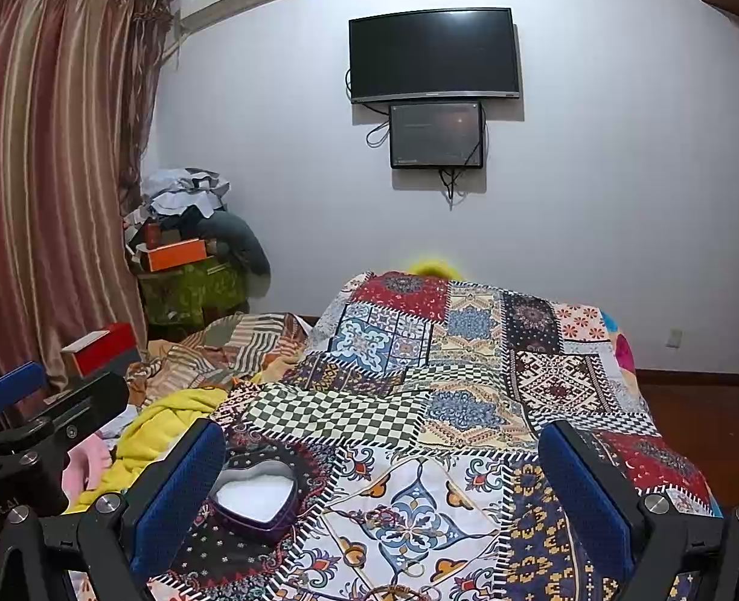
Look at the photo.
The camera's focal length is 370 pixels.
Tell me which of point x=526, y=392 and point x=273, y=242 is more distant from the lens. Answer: Point x=273, y=242 is more distant.
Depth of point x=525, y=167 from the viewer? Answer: Roughly 4.6 ft.
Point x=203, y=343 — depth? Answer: I'd estimate 4.0 ft.
